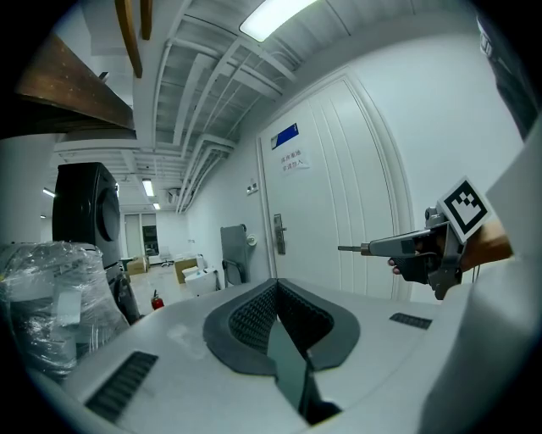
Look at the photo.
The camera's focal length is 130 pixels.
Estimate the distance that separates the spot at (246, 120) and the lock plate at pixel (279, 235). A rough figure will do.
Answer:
1.6 m.
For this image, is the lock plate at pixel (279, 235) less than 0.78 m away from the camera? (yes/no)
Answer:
No.
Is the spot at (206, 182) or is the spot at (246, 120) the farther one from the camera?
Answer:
The spot at (206, 182).
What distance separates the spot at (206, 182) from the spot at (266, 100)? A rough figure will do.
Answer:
2.2 m.
